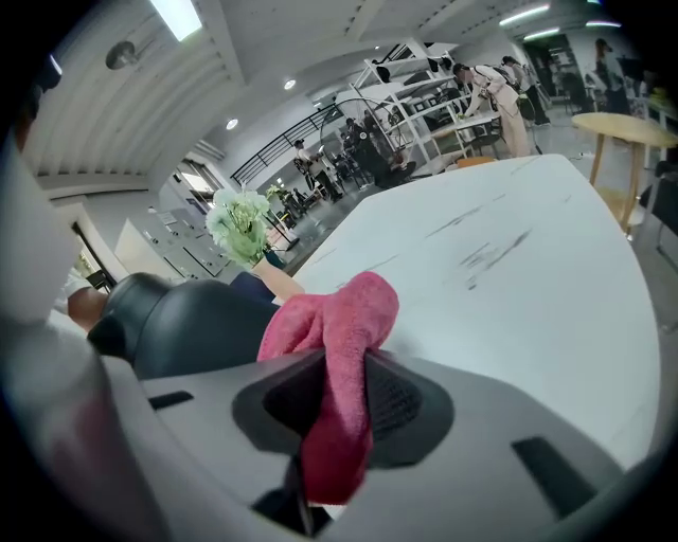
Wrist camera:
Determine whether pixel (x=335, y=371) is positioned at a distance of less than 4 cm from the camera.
No

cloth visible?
Yes

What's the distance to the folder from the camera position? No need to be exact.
No folder in this image

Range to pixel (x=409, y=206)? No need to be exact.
Approx. 39 cm

